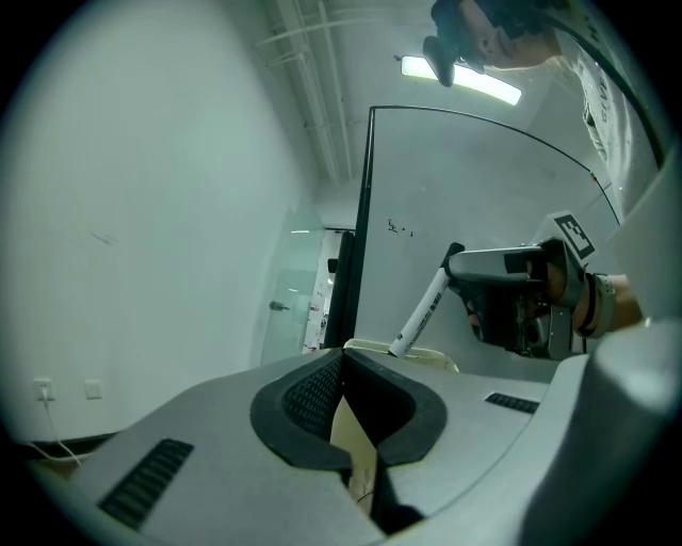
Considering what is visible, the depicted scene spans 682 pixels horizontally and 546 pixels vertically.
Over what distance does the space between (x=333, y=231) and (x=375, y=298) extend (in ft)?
8.69

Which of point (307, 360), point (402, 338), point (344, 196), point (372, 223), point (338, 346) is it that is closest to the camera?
point (307, 360)

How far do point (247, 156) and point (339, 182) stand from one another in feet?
6.45

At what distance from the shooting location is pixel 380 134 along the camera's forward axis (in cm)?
37.0

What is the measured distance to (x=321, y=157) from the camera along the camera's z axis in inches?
93.75

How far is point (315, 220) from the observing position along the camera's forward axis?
258.9 cm

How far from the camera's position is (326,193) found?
275.6 centimetres

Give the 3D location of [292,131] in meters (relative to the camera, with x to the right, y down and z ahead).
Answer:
(-0.642, -1.852, 1.683)

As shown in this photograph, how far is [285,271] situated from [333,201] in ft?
5.20

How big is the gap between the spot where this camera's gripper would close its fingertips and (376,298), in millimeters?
140

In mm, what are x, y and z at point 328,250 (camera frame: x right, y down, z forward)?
(-211, -367, 2717)

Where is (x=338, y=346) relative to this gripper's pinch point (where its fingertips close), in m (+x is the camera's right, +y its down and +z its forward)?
(-0.012, 0.056, 0.113)

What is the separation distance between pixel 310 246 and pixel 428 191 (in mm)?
2264

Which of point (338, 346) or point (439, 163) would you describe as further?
point (439, 163)

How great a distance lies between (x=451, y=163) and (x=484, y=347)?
1.301ft

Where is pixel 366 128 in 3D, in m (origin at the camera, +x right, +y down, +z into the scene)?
(0.395, -2.271, 2.039)

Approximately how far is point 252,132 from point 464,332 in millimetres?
1924

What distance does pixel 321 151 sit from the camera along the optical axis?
2299 mm

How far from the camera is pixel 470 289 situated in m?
0.15

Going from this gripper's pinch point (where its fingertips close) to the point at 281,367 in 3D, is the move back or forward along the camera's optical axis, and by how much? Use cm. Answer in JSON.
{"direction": "back", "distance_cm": 3.4}

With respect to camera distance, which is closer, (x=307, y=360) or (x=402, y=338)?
(x=307, y=360)

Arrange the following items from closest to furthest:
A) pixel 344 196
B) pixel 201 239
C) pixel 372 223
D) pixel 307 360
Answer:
1. pixel 307 360
2. pixel 372 223
3. pixel 201 239
4. pixel 344 196

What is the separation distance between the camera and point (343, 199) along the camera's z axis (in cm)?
266.2

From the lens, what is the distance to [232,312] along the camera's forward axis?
1.17m

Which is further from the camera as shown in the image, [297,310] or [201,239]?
[297,310]

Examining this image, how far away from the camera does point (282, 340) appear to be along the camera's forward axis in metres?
1.80

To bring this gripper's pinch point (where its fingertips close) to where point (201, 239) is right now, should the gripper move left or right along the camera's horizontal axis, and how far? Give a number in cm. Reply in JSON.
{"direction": "left", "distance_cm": 95.5}
